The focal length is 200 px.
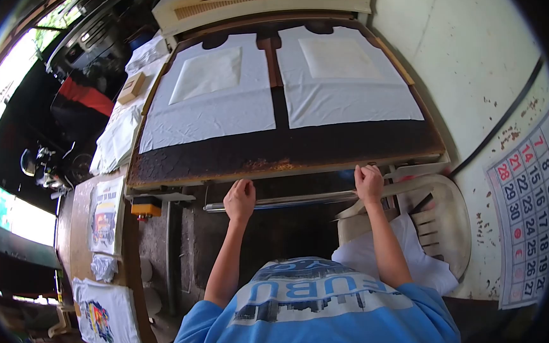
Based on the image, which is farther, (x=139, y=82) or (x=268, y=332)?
(x=139, y=82)

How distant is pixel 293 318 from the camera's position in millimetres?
193

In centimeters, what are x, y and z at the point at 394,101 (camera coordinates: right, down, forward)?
(47.2, -27.9, 62.9)

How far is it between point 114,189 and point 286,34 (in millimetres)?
1249

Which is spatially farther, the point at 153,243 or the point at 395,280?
the point at 153,243

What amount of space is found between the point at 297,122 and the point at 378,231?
410 millimetres

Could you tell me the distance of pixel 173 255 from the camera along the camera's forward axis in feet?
4.394

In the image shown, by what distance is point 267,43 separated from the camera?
835 millimetres

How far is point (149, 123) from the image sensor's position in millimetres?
700

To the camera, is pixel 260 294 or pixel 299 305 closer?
pixel 299 305

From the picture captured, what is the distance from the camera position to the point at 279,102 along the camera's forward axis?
0.663m

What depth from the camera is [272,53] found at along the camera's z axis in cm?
78.9

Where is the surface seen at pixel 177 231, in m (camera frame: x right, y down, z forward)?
(-0.820, 0.505, 1.456)

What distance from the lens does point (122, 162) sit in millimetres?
851

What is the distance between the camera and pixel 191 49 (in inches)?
35.69

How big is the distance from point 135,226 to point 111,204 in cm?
19.3

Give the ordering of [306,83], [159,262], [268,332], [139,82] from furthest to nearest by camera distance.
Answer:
[159,262]
[139,82]
[306,83]
[268,332]

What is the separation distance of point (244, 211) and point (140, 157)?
50.3 cm

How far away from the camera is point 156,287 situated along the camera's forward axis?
124.6 cm

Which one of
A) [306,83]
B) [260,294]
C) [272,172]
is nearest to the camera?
[260,294]

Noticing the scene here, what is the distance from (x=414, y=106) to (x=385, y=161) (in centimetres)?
31.3

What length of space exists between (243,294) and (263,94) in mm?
634

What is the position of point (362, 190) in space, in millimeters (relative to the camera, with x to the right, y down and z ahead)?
(237, 50, 485)
